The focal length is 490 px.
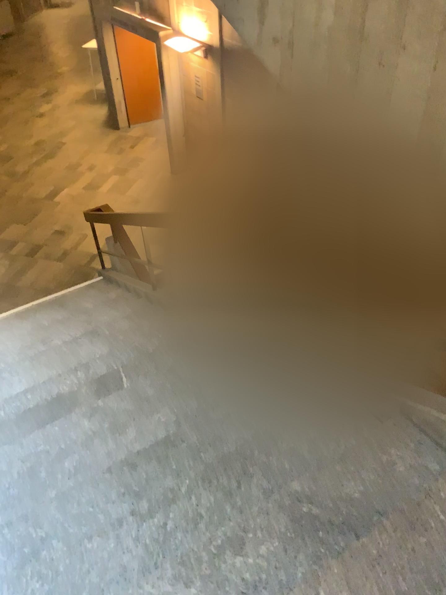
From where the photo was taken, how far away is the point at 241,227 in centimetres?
249

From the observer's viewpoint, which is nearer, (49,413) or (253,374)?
(253,374)

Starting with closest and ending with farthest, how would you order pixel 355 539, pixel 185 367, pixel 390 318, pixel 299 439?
pixel 355 539
pixel 390 318
pixel 299 439
pixel 185 367

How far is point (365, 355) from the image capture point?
7.37 feet

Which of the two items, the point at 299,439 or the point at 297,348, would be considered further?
the point at 297,348

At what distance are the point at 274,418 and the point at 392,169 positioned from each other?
3.98 ft

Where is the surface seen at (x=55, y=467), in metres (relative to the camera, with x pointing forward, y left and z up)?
(2.39, 0.81, -0.85)

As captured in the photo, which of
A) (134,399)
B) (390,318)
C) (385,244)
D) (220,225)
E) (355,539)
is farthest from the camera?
(134,399)

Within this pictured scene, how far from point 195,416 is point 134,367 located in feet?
2.99

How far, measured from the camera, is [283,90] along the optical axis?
7.21 ft

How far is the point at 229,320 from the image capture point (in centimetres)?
349

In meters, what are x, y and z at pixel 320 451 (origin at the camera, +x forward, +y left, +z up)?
(2.00, -0.40, -0.65)

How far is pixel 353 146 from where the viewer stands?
76.9 inches

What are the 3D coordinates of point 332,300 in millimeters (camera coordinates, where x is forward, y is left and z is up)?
(2295, -513, -40)

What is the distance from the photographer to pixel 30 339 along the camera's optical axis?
4.53m

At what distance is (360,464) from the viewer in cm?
186

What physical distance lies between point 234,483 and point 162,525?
1.04 ft

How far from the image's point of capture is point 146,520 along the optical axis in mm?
1863

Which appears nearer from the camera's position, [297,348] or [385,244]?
[385,244]

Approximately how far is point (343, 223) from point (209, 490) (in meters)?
1.17

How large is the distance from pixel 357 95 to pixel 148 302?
309 centimetres

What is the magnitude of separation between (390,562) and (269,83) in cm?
198

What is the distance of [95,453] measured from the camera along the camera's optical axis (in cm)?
241
